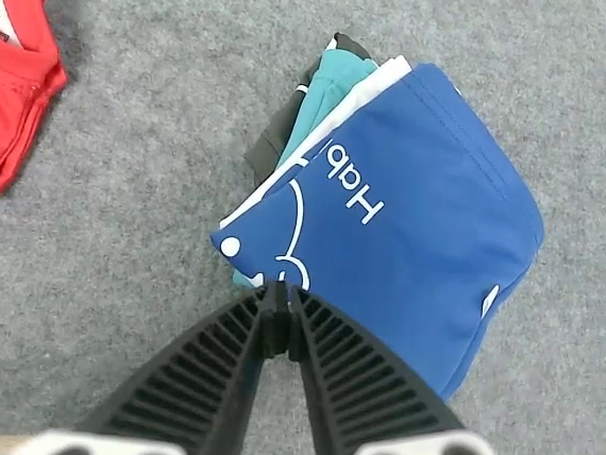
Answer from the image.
### Who is nearer to the camera, the surface at <155, 266> or the surface at <364, 417>?
the surface at <364, 417>

### How much depth separates the blue shirt near <415, 229> from the surface at <528, 114> (mm)?
138 millimeters

### Find which of the surface at <134, 164> and the surface at <575, 72> lies farther from the camera.
the surface at <575, 72>

### How far from the surface at <575, 72> is the blue shirt near <415, 229> (mm)?
295 millimeters

### What's the camera's distance to the surface at <366, 307> (mm)?
265 millimeters

### distance from camera to the surface at <253, 231> (mm)?
264 millimeters

